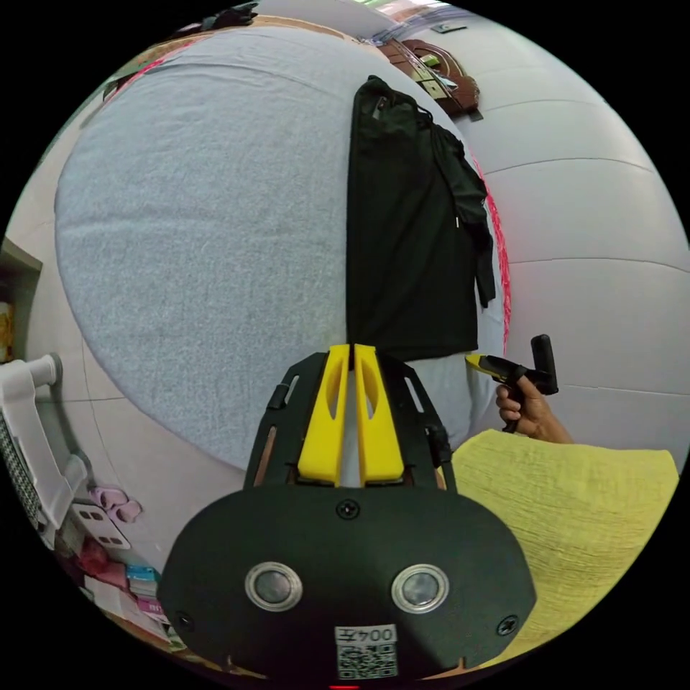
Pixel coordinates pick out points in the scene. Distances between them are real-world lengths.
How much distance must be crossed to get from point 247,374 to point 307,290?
0.083m

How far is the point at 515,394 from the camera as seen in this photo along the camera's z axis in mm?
297

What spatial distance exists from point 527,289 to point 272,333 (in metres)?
1.126

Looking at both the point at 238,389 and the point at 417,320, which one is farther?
the point at 417,320

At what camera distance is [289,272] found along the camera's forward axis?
0.506 feet

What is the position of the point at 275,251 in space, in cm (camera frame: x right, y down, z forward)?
(-5.9, -8.0, 14.5)

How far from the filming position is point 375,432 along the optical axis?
7.5 centimetres

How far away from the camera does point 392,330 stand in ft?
0.748

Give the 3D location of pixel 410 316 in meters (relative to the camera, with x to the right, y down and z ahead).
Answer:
(0.078, -0.045, 0.247)

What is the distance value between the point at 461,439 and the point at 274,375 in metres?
0.445

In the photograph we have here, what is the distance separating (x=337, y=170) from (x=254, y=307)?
0.595 ft

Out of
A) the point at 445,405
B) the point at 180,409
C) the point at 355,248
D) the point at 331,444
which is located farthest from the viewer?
the point at 445,405

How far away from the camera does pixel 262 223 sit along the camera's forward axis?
136mm

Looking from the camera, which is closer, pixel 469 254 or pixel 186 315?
pixel 186 315

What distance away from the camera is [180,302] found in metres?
0.106

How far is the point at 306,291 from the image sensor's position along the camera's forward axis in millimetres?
165

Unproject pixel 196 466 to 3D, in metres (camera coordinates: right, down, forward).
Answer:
(-0.114, 0.085, 0.113)

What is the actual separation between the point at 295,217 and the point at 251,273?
0.218ft

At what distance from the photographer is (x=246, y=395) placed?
139 mm

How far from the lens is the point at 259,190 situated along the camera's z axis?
129 millimetres

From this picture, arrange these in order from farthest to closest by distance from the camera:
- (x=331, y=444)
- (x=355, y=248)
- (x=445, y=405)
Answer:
(x=445, y=405) → (x=355, y=248) → (x=331, y=444)

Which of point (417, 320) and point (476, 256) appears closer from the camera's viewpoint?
point (417, 320)

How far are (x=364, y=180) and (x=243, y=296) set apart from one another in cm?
20.0
